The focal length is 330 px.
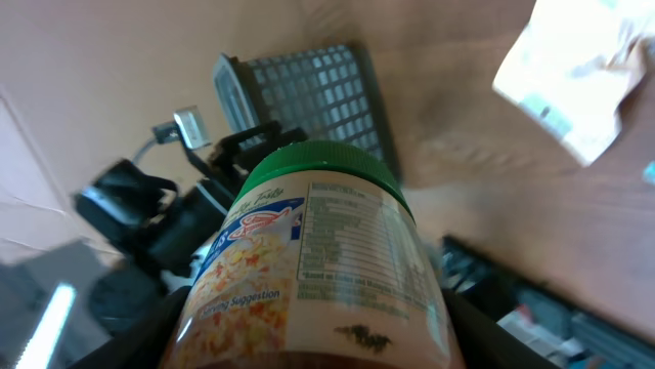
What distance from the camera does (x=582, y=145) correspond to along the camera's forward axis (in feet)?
1.123

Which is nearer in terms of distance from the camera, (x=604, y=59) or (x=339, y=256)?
(x=339, y=256)

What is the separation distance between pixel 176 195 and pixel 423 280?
36.7cm

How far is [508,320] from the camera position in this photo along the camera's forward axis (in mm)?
561

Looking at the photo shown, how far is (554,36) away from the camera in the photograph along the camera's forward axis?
0.314 meters

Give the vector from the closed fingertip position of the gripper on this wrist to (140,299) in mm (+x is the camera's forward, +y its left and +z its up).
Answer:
(234, 183, -81)

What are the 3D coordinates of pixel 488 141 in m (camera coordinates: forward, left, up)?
(0.483, -0.240, 0.060)

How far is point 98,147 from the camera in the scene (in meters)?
0.971

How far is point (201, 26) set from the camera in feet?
3.294

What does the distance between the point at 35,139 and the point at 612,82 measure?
48.93 inches

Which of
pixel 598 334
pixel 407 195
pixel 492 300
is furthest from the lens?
pixel 407 195

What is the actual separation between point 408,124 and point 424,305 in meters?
0.598

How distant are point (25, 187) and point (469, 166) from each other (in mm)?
1162

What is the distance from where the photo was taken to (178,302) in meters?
0.076

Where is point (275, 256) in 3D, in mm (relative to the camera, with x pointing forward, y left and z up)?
(68, 10, -15)

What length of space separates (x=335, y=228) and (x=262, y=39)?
1086mm

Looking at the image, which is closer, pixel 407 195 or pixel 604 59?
pixel 604 59

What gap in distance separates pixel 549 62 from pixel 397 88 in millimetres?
310

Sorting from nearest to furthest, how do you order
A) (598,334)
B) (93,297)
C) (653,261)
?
1. (93,297)
2. (653,261)
3. (598,334)

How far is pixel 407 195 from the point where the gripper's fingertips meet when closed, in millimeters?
669

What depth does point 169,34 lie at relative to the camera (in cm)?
97.7

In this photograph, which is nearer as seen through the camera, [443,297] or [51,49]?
[443,297]

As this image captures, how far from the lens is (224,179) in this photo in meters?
0.338

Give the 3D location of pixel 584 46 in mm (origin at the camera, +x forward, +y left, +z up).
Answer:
(294, -233, 122)

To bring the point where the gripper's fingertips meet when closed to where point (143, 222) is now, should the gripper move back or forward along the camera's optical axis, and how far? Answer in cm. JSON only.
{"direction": "forward", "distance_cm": 24.7}

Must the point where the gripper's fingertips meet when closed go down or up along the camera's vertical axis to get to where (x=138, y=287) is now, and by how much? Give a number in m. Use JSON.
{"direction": "down", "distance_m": 0.069}

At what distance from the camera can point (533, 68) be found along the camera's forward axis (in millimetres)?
347
